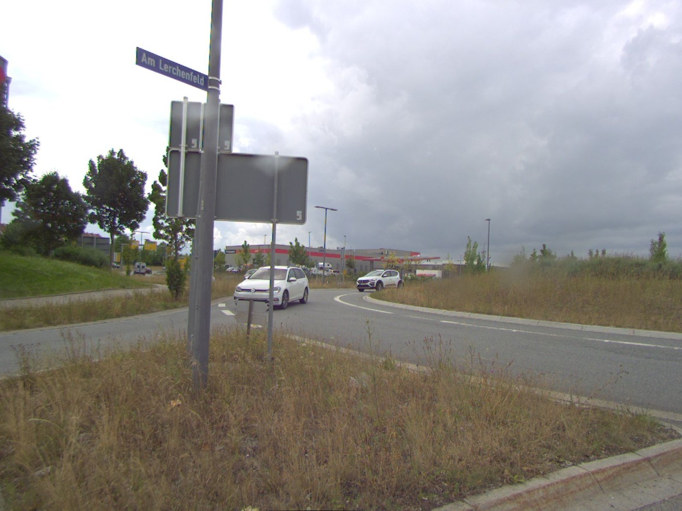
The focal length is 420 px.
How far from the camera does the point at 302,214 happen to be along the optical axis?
576 cm

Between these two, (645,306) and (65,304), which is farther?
(645,306)

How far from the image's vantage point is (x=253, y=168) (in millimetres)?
5666

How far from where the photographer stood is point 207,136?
160 inches

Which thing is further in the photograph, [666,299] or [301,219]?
[666,299]

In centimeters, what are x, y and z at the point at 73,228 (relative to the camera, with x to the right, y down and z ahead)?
(-2800, -272, 4244)

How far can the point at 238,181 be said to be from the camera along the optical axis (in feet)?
18.7

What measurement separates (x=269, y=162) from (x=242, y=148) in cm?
40

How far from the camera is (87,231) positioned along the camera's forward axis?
5241 cm

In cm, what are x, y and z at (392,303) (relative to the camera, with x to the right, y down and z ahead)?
(180, 166, 1508)

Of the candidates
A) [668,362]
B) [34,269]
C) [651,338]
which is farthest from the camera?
[34,269]

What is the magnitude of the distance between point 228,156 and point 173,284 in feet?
40.7

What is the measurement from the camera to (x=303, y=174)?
5771 mm

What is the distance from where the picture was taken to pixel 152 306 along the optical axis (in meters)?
12.7

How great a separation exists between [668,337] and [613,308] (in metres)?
3.79

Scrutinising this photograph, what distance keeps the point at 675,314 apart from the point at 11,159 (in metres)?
20.5

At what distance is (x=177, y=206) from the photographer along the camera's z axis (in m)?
5.49

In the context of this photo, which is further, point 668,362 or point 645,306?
point 645,306

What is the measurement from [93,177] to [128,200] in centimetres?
244

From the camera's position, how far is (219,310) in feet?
39.4

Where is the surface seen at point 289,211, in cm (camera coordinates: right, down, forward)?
(-72, -58, 572)

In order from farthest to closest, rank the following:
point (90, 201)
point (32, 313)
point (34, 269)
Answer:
point (90, 201)
point (34, 269)
point (32, 313)

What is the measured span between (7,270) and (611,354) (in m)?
20.2
